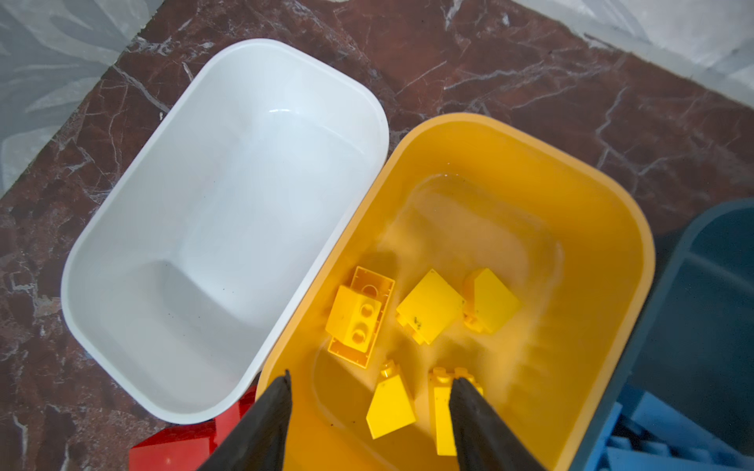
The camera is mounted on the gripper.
What is the yellow tub at column 477, row 198's position relative to the fingertips, in the tool frame in cm? Digits only. Count right and down and forward as positive.
[+9.7, -1.3, +15.4]

Where is the yellow brick at column 430, row 308 left-right relative to the gripper fingers, and how far in cm? Digits only. Count right as positive.
+4.7

Along the line the hand is pointing, how far ahead of the fingertips does the white tub at column 202, row 247 lie in cm? Digits only.
15.9

Where is the white tub at column 202, row 247 left-right relative to the gripper fingers, and how far in cm? Digits only. Positive means right.
-15.1

How far should the end effector advance along its axis to be level with the yellow brick at column 430, row 308 in cm? Digits only.
8.4

